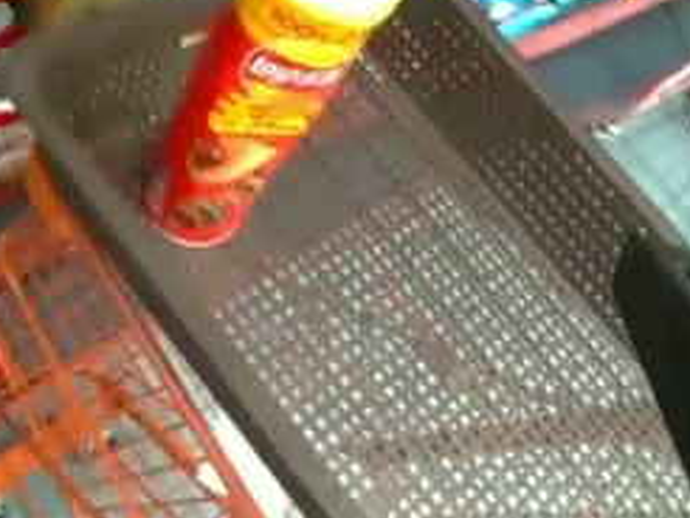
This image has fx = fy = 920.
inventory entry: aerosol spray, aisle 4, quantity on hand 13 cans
Q1. What is the Euclidean distance between the point at (325,40) and the point at (519,398)? Use a full sentence.
A1. The real-world distance between the point at (325,40) and the point at (519,398) is approximately 0.317 meters.

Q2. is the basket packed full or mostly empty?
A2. mostly empty

Q3. What depth would a depth sensor at the camera report for the point at (519,398)? Use a full sentence.
A3. From the lens, the point at (519,398) is about 0.638 meters away.

Q4. How far into the scene is the point at (601,237), counting from the camera? Use a full sentence.
A4. From where the picture was taken, the point at (601,237) is about 0.690 meters away.

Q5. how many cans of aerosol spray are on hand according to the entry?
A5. 13 cans

Q6. The point at (330,147) from the point at (342,378), distance? Use a full sentence.
A6. The distance from the point at (330,147) to the point at (342,378) is 0.171 meters.

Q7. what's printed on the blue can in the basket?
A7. the can isn't blue, it's red and yellow, with a blurry white brand name and some pictures of roundish brown things.

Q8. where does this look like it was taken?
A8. looks like a store

